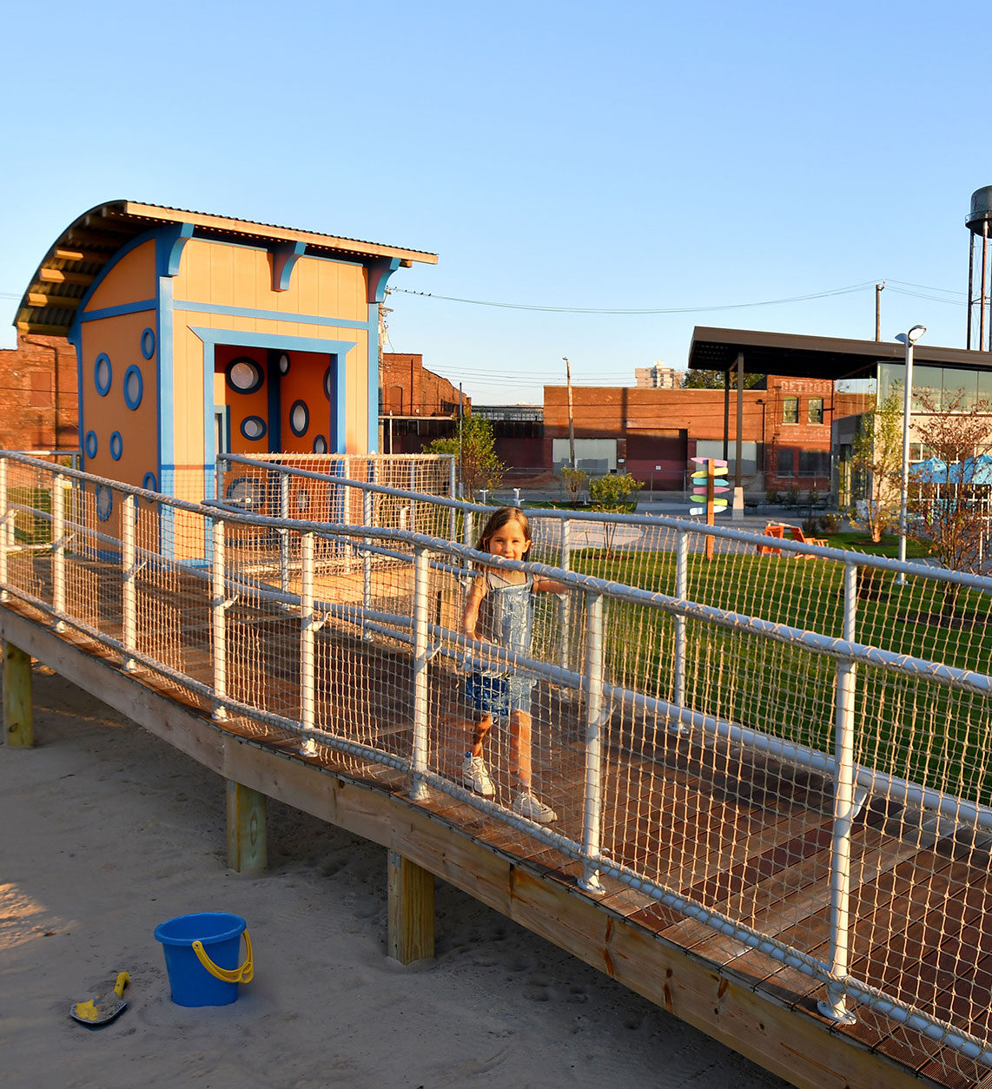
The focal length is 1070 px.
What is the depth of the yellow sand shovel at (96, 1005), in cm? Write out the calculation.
Edges: (71, 1017), (129, 976)
Physical span ~ 28.5 cm
Apparent span = sqrt((129 - 71)**2 + (1017 - 976)**2) = 71 px
Distance = focal length * physical span / apparent span = 1070 * 28.5 / 71 = 429.5 cm
